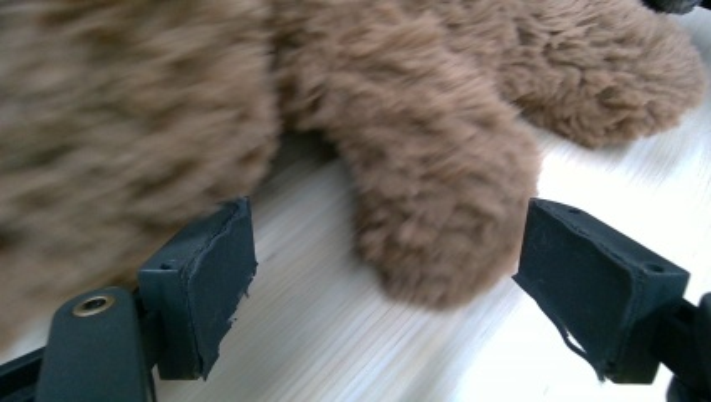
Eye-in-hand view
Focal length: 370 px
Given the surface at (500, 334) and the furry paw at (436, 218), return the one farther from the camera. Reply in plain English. From the camera's viewpoint, the farther of the surface at (500, 334) and the furry paw at (436, 218) is the surface at (500, 334).
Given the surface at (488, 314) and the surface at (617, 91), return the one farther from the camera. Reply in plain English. From the camera's viewpoint, the farther of the surface at (488, 314) and the surface at (617, 91) is the surface at (617, 91).
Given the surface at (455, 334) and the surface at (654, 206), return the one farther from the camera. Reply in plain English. From the camera's viewpoint, the farther of the surface at (455, 334) and the surface at (654, 206) is the surface at (654, 206).
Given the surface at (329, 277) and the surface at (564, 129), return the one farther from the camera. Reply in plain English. From the camera's viewpoint, the farther of the surface at (329, 277) and the surface at (564, 129) is the surface at (564, 129).
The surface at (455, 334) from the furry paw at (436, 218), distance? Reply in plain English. A straight line from the surface at (455, 334) to the furry paw at (436, 218) would be 5 centimeters long.
